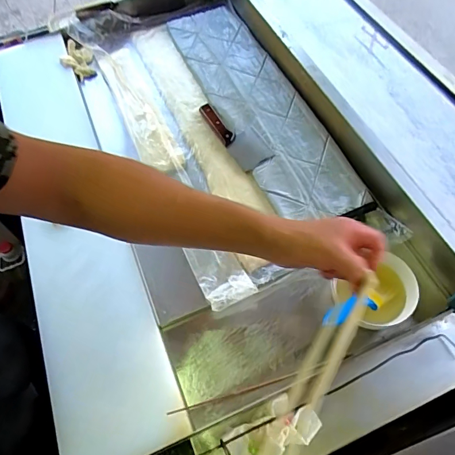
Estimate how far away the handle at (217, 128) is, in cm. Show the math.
Edges: (203, 105), (232, 143)
True span ≈ 11.4 cm
Span in the image = √((232 − 203)² + (143 − 105)²) = 48 px
Focal length ≈ 380 px
Distance = focal length × true span ÷ span in the image = 380 × 11.4 ÷ 48 = 90.2 cm
